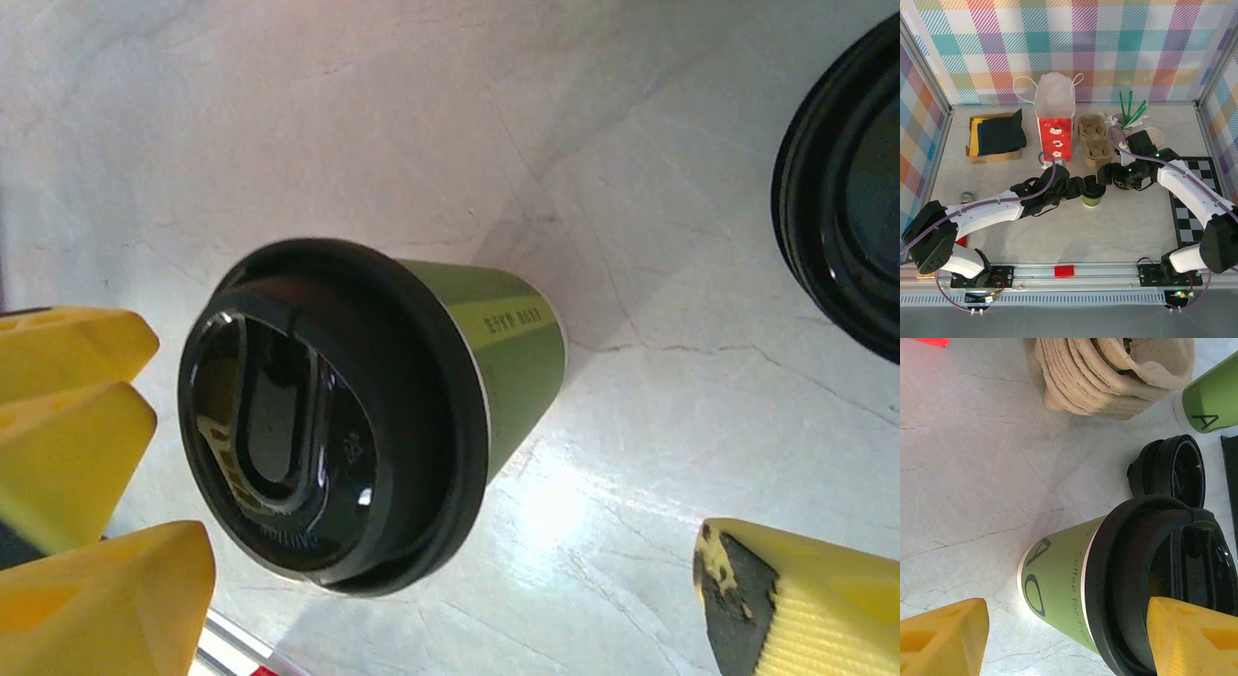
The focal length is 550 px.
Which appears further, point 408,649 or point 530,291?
point 408,649

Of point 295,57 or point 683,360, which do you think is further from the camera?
point 295,57

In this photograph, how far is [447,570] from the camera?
26.3cm

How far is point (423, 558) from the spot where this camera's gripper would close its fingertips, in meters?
0.033

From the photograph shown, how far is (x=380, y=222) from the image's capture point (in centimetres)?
25.0

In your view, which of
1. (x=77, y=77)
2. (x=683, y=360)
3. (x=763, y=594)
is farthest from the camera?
(x=77, y=77)

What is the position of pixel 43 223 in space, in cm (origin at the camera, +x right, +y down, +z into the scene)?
(-29.2, -8.5, 39.9)

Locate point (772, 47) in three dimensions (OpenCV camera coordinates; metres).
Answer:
(0.100, -0.089, 0.167)

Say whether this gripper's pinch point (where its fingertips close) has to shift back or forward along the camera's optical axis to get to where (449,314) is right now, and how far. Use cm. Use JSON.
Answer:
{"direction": "forward", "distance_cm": 3.0}

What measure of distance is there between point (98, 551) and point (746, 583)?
93 millimetres

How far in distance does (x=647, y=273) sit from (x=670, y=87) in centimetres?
6.2

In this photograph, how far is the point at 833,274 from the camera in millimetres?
134

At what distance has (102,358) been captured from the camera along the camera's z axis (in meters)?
0.180

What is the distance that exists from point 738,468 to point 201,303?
28.5 centimetres

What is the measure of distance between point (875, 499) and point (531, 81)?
182mm

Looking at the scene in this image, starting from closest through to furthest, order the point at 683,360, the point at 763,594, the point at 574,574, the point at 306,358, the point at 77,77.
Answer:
the point at 763,594, the point at 306,358, the point at 683,360, the point at 574,574, the point at 77,77

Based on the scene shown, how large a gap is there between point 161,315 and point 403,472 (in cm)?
29.2

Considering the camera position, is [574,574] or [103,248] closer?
[574,574]

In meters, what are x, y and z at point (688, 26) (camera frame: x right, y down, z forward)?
(0.079, -0.101, 0.177)

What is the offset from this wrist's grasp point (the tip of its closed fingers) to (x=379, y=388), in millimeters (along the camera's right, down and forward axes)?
(-14, -25, 15)

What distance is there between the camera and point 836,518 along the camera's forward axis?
0.587 ft

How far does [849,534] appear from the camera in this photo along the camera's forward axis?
178 millimetres

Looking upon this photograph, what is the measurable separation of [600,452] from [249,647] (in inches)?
11.04

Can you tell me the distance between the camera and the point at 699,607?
20.6cm

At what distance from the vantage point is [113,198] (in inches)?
13.80

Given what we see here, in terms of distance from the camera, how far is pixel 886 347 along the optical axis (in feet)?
0.433

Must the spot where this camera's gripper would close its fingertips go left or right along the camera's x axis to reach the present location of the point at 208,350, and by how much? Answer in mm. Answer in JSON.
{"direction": "left", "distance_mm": 57}
